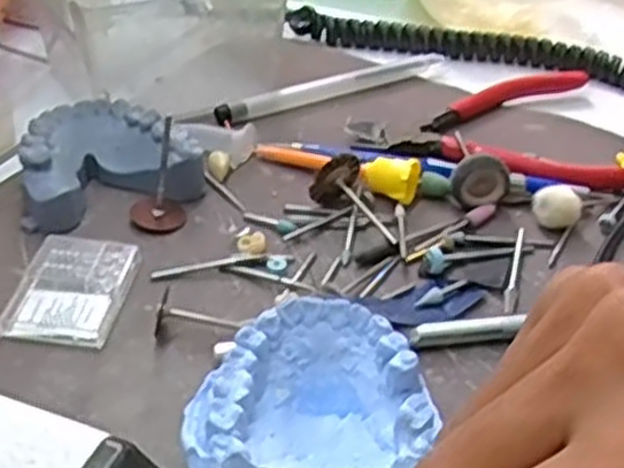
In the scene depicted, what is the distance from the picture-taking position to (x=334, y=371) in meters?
0.267

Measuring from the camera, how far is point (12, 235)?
33.3cm

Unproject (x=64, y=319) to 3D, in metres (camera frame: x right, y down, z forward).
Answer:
(-0.080, 0.028, 0.295)

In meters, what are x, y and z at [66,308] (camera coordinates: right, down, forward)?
(-0.081, 0.024, 0.299)

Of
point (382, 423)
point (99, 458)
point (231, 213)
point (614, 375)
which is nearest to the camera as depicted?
point (614, 375)

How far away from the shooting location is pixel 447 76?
448 millimetres

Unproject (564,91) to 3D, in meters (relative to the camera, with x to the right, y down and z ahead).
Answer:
(0.127, -0.072, 0.431)

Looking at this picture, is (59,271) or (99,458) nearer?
(99,458)

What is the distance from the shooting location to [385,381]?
25.6 cm

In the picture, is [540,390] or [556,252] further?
[556,252]

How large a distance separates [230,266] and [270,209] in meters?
0.037

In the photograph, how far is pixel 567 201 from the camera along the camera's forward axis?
340mm

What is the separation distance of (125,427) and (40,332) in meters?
0.048

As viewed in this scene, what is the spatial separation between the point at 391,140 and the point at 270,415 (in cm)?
16.4

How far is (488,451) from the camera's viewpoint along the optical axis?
0.164 meters

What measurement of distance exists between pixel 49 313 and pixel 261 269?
0.238 feet

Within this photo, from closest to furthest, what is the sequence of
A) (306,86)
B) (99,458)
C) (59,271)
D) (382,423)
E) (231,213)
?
(99,458)
(382,423)
(59,271)
(231,213)
(306,86)

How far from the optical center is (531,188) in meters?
0.358

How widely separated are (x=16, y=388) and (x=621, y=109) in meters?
0.310

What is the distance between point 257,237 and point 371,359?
8.6 cm

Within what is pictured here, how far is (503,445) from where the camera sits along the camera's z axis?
0.163 meters

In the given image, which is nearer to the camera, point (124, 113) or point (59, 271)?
point (59, 271)

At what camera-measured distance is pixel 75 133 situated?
0.358m
